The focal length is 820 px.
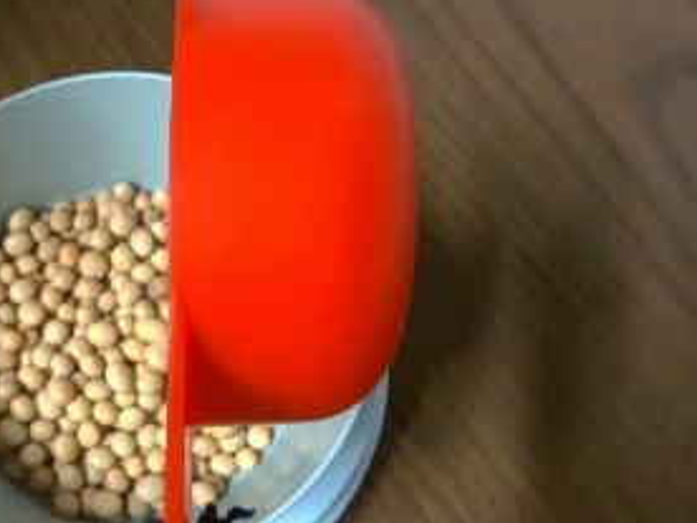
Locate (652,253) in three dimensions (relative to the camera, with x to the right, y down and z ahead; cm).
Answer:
(9.8, -0.2, 30.3)

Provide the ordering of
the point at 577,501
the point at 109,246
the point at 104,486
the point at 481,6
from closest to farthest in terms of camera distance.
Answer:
the point at 104,486
the point at 109,246
the point at 577,501
the point at 481,6

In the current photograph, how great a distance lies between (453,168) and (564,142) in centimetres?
4.1

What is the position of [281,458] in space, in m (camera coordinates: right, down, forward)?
(-0.017, 0.049, 0.205)

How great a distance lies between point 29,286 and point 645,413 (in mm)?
196

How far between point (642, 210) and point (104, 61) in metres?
0.195

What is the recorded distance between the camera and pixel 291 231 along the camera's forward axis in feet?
0.309

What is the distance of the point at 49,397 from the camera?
0.657 ft

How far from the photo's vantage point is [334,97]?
0.099 meters

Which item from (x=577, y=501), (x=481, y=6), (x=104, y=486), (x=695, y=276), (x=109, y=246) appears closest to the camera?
(x=104, y=486)

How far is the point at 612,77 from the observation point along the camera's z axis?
0.325 meters

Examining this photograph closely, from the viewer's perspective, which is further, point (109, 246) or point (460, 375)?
point (460, 375)

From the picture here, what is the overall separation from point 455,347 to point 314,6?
18.6 centimetres

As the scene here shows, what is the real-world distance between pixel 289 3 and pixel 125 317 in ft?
0.419

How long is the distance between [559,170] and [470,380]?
0.272 feet

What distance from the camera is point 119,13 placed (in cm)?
30.2

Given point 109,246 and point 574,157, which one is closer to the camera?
point 109,246

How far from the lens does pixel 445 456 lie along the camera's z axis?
26.7 cm

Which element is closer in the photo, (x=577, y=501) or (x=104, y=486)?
(x=104, y=486)

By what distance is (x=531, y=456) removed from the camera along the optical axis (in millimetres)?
272

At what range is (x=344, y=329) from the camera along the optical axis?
98mm

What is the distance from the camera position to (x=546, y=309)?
0.950 ft

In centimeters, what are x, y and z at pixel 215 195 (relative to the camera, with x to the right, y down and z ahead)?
(-1.5, -0.7, 9.2)
